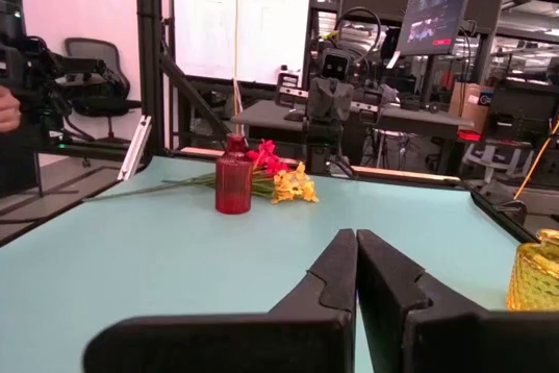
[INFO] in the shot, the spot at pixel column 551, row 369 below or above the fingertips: Below.
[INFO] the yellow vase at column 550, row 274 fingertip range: 0.336 meters.
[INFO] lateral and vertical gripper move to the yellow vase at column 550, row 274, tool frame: 0.221 meters to the right; 0.155 meters down.
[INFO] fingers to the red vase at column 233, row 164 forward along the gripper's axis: 0.389 meters.
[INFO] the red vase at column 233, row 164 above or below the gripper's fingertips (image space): Above.
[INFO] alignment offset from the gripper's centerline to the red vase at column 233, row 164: 0.154 meters to the left; 0.092 meters down.
